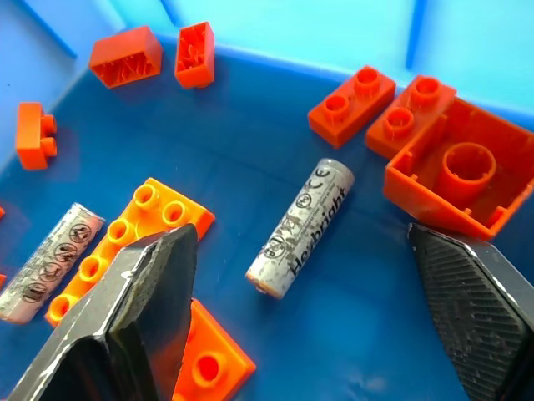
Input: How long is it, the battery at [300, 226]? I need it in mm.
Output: Somewhere around 48 mm.
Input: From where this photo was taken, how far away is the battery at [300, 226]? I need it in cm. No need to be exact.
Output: I'd say 10 cm.
